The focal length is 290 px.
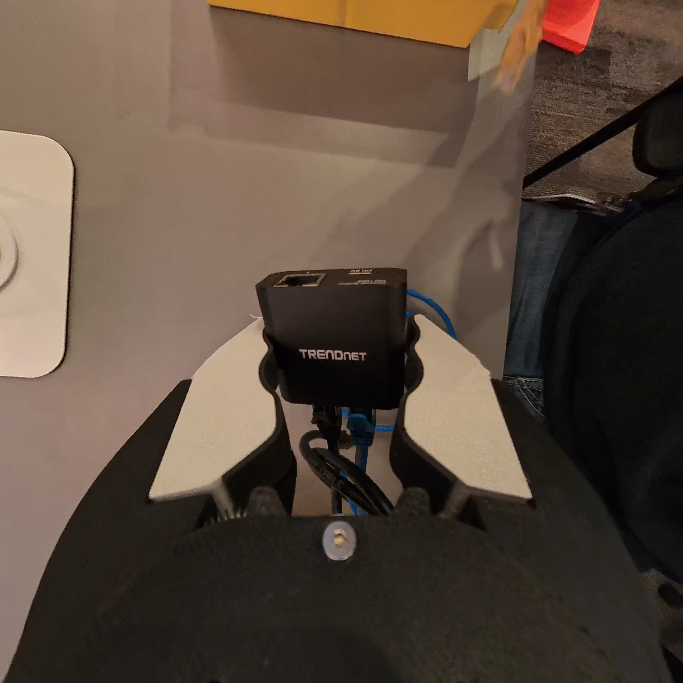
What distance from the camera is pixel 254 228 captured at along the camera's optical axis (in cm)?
29.1

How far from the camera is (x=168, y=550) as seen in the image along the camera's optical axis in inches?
1.89

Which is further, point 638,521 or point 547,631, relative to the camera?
point 638,521

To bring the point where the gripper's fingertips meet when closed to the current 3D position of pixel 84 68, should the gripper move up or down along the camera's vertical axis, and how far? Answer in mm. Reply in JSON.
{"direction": "up", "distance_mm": 248}

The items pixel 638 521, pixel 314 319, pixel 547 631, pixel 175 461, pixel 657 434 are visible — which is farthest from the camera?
pixel 638 521

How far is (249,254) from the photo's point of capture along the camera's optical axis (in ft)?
0.956

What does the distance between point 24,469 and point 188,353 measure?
0.633 ft

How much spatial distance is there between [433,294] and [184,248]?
260 millimetres

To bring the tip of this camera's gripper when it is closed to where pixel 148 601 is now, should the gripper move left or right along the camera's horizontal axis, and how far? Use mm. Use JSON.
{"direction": "left", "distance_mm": 29}

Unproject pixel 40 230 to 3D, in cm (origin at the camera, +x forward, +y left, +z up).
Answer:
(27.0, 28.4, 10.5)

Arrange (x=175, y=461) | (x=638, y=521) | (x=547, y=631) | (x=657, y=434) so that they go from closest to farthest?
(x=547, y=631), (x=175, y=461), (x=657, y=434), (x=638, y=521)

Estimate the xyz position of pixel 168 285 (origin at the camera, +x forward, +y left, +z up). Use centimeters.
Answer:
(28.6, 17.2, 5.6)

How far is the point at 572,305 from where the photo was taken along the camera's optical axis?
296mm

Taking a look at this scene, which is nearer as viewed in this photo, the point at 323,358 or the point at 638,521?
the point at 323,358

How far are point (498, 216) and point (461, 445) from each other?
0.324 m

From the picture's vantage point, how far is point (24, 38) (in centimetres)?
26.6

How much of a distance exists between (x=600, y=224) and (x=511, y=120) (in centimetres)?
15.7

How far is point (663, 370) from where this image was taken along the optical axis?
0.724ft

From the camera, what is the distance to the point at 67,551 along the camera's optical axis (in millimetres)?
51

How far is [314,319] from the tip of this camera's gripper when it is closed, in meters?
0.042

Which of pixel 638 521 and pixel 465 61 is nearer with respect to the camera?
pixel 638 521

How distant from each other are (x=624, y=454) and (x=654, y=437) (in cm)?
3.2

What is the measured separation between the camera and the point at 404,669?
0.037 m

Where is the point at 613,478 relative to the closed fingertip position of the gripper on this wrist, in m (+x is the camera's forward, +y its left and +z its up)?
(0.128, -0.257, -0.140)

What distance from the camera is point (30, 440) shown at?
0.919ft

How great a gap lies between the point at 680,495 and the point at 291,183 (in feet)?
1.393

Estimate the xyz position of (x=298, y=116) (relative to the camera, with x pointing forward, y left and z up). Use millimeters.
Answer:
(290, 44, 228)
